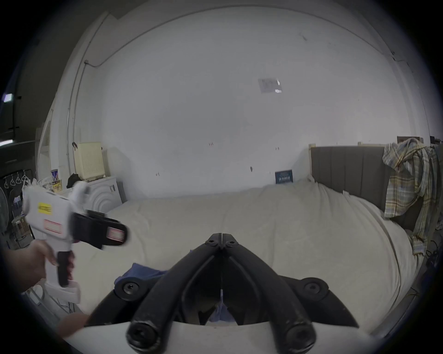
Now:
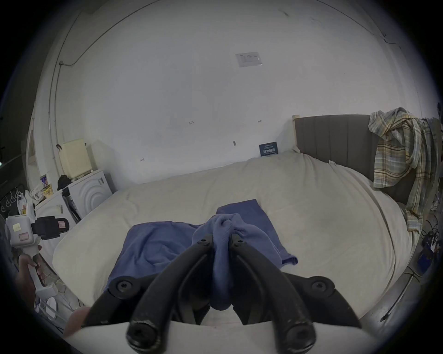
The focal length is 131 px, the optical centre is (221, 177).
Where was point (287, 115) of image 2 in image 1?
[304, 143]
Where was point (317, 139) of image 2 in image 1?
[332, 169]
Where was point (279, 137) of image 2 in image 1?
[295, 165]
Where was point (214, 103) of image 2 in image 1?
[234, 127]
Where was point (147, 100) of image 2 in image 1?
[168, 116]
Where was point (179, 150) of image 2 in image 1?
[196, 170]
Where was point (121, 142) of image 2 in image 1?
[137, 154]
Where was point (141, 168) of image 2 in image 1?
[155, 182]
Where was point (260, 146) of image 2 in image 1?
[276, 173]
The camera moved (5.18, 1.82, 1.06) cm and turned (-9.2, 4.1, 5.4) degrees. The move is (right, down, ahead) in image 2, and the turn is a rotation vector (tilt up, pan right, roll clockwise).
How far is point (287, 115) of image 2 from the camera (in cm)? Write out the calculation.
Same point in image 1: (304, 143)
Lens distortion: too large to triangulate
Estimated depth ≈ 105.2 cm
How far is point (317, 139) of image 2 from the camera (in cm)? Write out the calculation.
Same point in image 1: (332, 169)
Lens distortion: too large to triangulate
Estimated depth ≈ 71.4 cm
